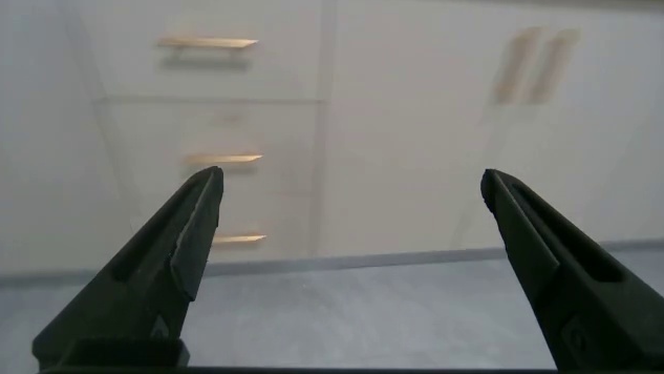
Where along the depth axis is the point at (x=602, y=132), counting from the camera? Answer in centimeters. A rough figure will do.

91

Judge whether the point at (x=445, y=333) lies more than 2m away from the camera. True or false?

False

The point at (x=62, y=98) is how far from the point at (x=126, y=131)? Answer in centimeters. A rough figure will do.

12

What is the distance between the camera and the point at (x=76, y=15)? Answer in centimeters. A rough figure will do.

55

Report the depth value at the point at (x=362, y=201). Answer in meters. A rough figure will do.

0.94

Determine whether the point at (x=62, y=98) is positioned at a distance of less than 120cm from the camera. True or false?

True

